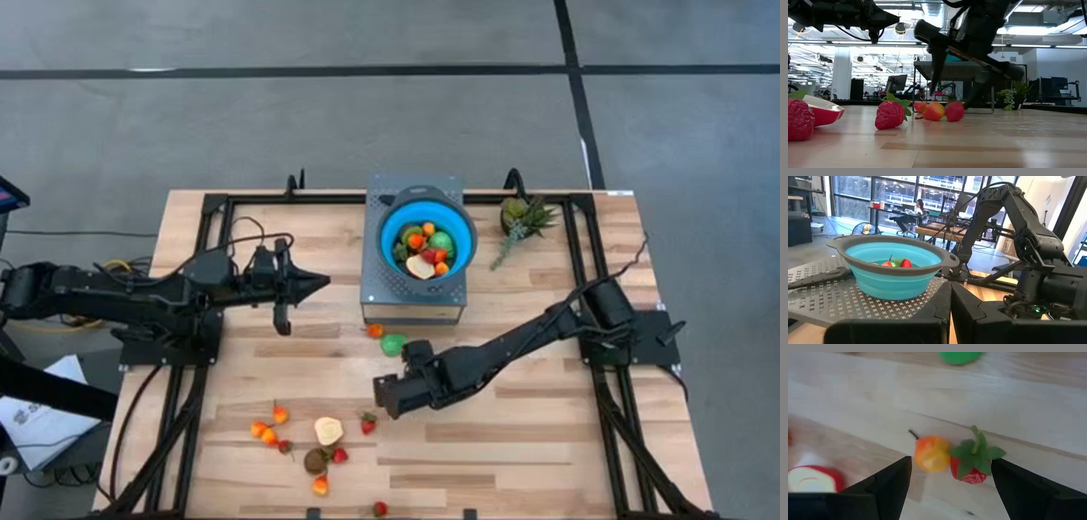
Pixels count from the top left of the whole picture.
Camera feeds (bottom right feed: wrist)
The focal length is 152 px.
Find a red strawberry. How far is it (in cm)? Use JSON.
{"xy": [971, 466], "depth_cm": 11.6}
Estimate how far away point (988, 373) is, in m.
0.121
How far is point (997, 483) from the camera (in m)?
0.097
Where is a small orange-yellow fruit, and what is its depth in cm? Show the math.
Position in the image: (932, 453)
Edges: (923, 470), (932, 435)
Size in pixels = sqrt((932 - 923)^2 + (470 - 435)^2) = 36 px
Real size: about 3.1 cm
Depth = focal length * real size / size in pixels = 152 * 3.1 / 36 = 13.1 cm
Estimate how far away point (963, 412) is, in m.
0.132
